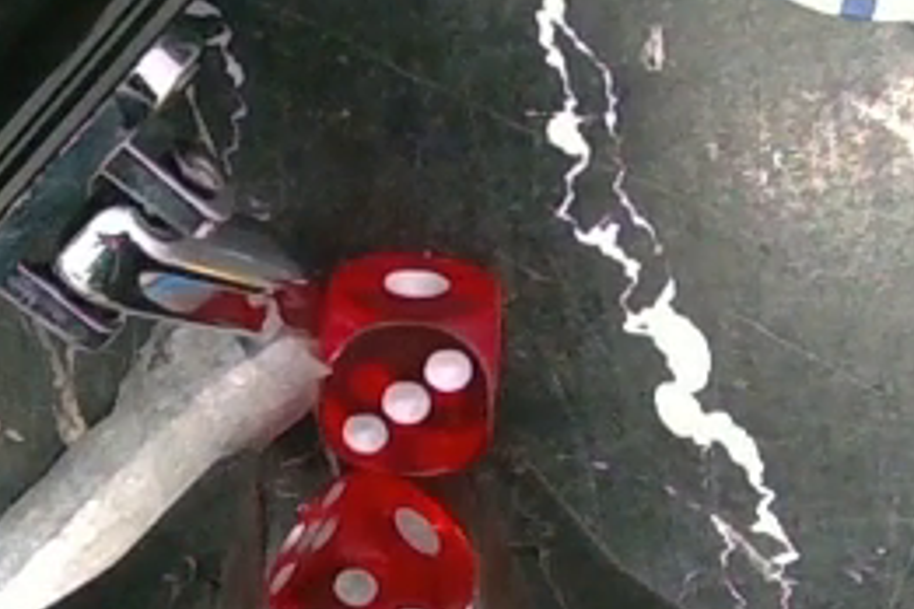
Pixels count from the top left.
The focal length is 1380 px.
Give your best guess for how wide the red die at (407, 320) is.
Answer:
16 mm
Range to the red die at (407, 320)?
Answer:
132 mm
